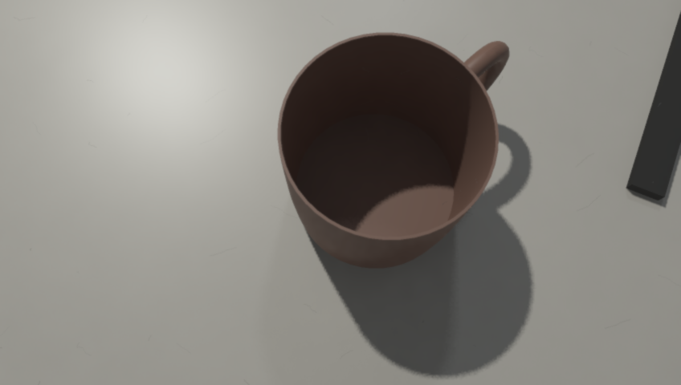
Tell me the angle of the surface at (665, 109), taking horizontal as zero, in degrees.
0
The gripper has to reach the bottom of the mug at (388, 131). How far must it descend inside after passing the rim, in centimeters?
8.6
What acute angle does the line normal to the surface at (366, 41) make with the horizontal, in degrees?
0
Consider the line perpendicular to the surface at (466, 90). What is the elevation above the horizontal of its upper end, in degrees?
0
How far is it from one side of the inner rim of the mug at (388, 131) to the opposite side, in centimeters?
9.2
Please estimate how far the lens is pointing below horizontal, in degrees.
74
